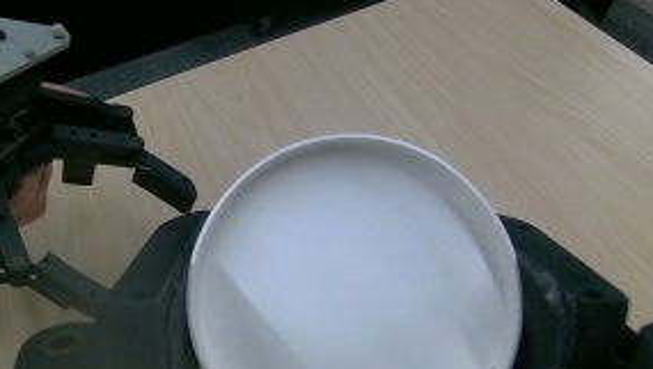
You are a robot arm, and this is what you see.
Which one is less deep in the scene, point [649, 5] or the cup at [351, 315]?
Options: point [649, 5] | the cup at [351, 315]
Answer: the cup at [351, 315]
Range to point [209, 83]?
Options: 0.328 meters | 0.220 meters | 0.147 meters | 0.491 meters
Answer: 0.491 meters
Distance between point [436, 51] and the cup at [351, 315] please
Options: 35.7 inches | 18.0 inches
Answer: 18.0 inches
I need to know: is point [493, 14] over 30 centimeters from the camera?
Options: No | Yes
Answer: Yes
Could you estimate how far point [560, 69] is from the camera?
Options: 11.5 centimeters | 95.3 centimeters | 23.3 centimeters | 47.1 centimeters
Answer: 47.1 centimeters
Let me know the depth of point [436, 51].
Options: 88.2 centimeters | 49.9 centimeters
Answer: 49.9 centimeters
